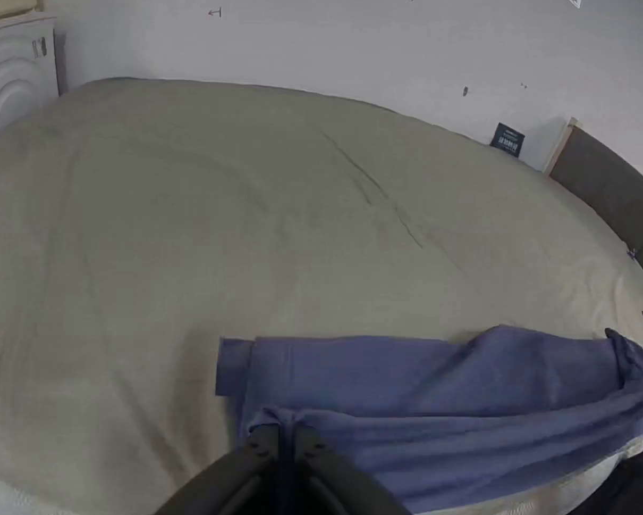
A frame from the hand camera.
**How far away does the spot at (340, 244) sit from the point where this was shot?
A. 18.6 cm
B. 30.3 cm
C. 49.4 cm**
B

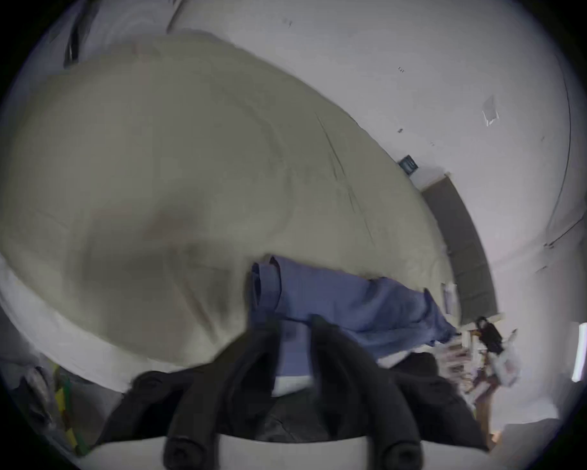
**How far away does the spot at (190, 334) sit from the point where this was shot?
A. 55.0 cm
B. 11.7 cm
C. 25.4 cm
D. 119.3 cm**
B

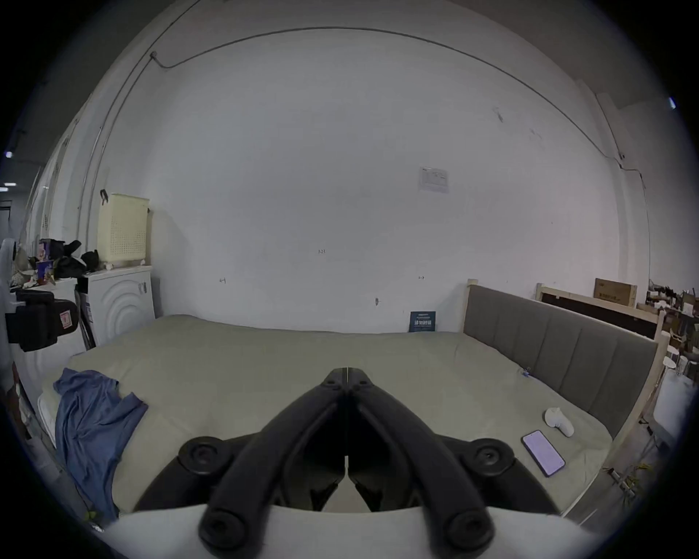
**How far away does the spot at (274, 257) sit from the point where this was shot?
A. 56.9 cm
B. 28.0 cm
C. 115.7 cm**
C

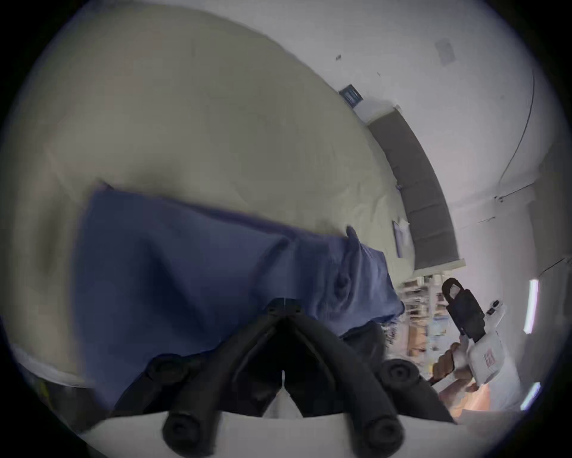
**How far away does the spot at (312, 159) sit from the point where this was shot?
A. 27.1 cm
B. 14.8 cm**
A

